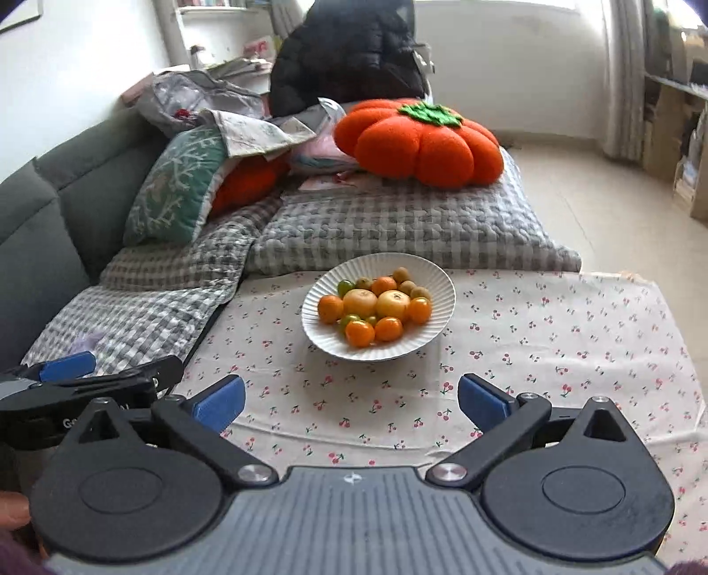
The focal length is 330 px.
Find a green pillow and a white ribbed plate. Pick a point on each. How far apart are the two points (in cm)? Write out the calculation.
Green pillow: at (171, 208), depth ≈ 60.8 cm
White ribbed plate: at (426, 274), depth ≈ 47.7 cm
Gap in the image plane ≈ 52.2 cm
Depth gap = 60.8 - 47.7 = 13.1 cm
Straight-line distance = sqrt(gap in the image plane^2 + depth gap^2) = sqrt(52.2^2 + 13.1^2) = 53.8 cm
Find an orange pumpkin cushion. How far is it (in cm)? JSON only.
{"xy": [394, 138], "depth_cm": 54.2}
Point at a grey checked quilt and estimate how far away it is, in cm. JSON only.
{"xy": [490, 226], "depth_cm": 50.0}
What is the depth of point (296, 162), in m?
0.751
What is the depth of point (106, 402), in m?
0.071
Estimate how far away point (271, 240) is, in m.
0.598
